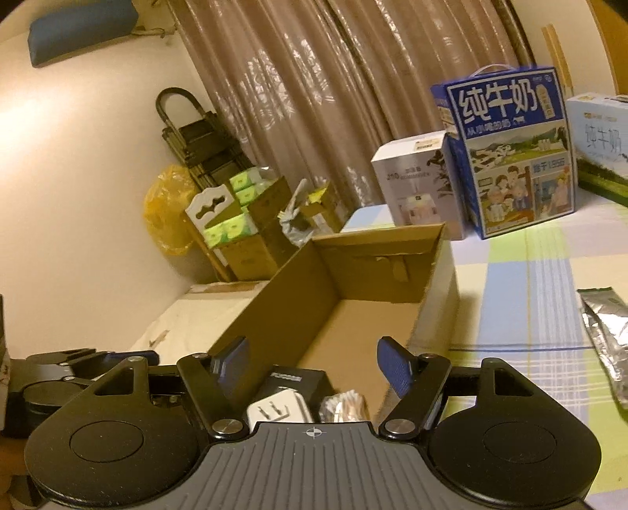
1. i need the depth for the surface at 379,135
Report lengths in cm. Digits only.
140.4
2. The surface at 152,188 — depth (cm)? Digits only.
139.7
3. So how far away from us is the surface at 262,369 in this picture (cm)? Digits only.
37.0
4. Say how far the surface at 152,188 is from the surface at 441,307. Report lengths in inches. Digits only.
62.5
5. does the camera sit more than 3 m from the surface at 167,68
No.
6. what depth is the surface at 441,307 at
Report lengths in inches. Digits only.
11.5
